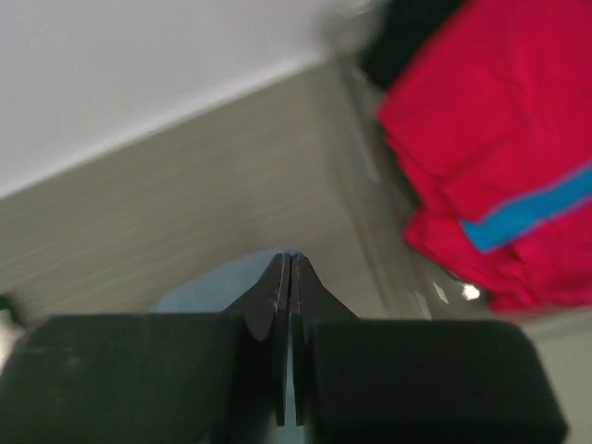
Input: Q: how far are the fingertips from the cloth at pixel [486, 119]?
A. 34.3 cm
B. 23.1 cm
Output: A
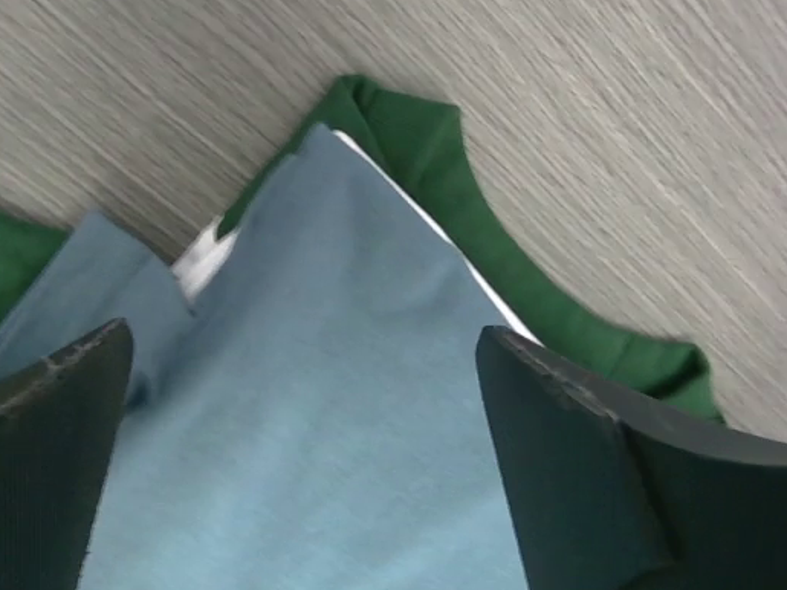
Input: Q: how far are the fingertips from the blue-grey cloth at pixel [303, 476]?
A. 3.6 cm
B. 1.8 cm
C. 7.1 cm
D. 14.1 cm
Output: C
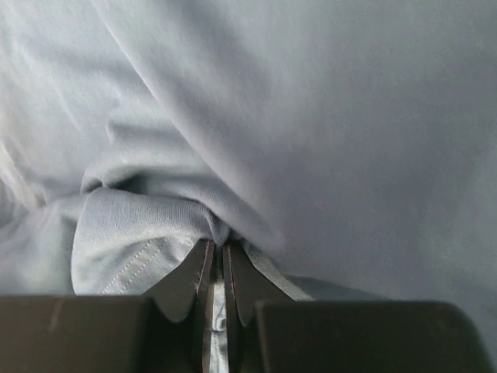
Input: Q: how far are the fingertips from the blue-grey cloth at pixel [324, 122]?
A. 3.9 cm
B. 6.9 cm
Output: B
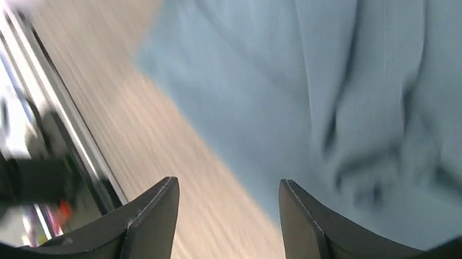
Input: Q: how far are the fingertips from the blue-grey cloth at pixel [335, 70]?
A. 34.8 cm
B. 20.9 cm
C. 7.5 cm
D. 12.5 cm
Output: D
